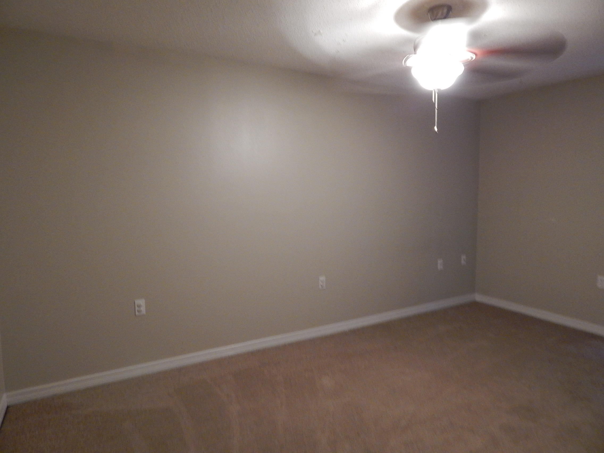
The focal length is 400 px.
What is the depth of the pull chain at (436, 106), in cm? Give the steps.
Edge pixels: (435, 88), (435, 131)
True size ≈ 25.3 cm
Size in pixels = 131 − 88 = 43 px
Distance from the camera = focal length × true size / size in pixels = 400 × 25.3 / 43 = 235.3 cm
